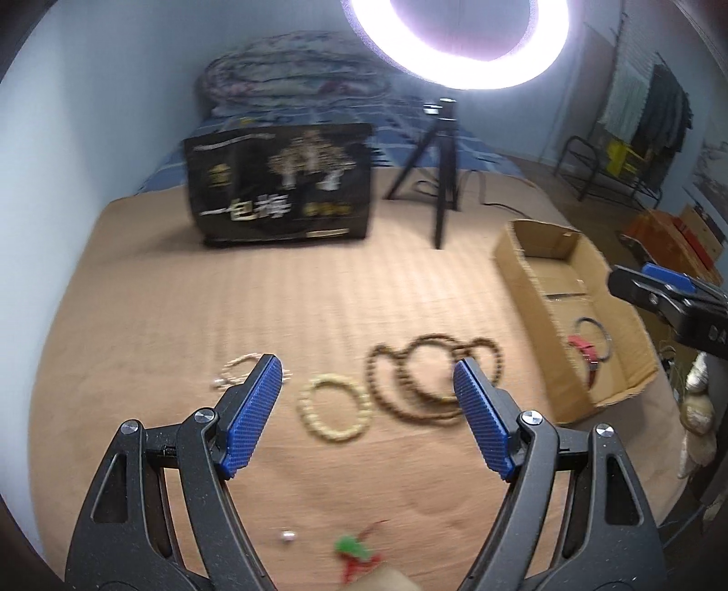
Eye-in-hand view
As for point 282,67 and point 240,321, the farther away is point 282,67.
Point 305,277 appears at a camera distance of 319 millimetres.
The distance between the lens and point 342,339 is 271 millimetres.
